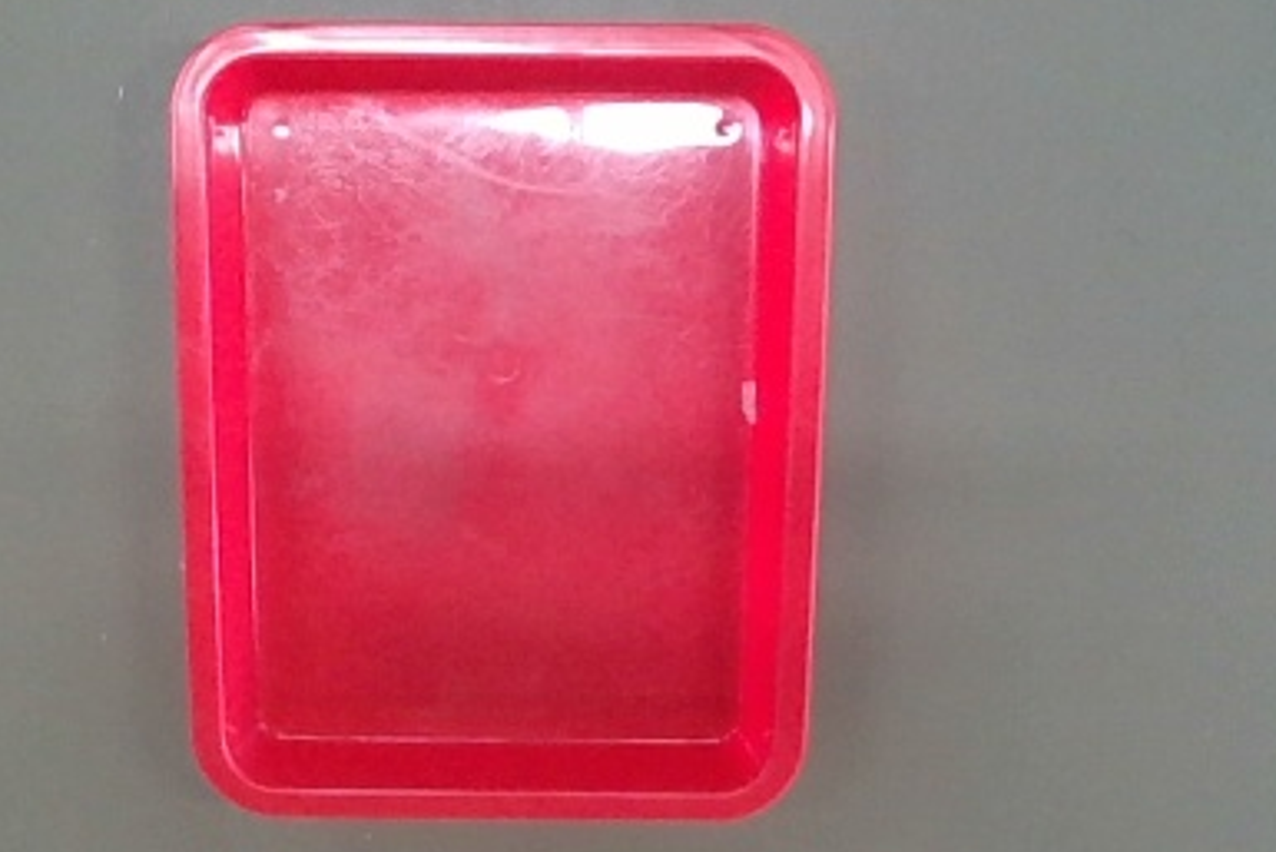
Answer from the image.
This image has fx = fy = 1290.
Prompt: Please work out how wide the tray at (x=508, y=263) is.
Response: About 26.4cm.

